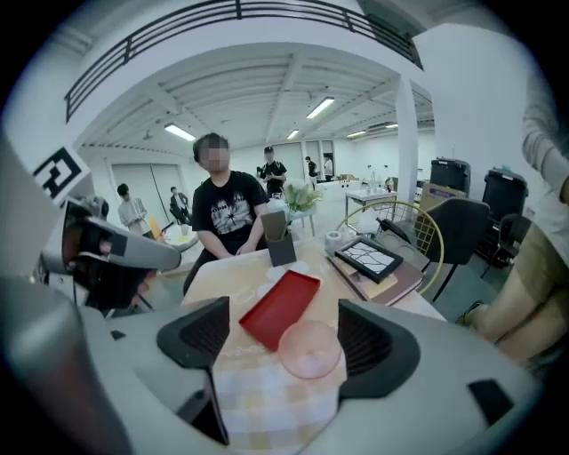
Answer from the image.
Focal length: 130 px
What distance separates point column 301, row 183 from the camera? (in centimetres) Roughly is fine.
39

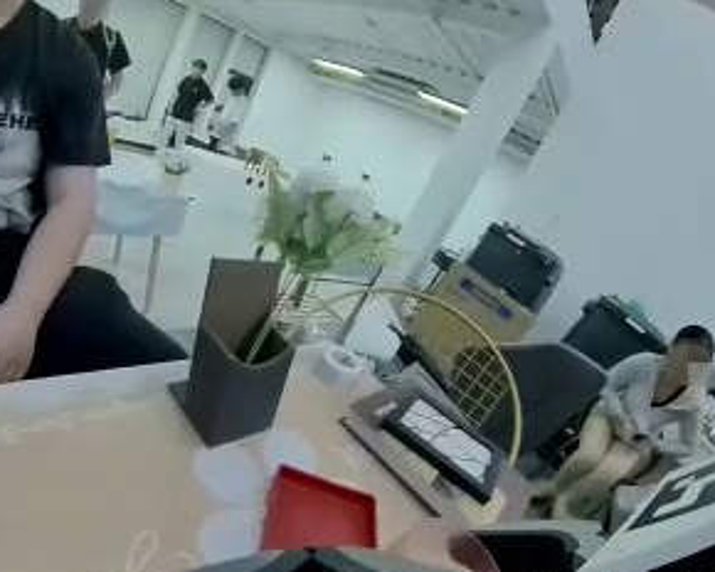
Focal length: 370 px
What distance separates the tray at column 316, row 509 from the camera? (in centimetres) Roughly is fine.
28

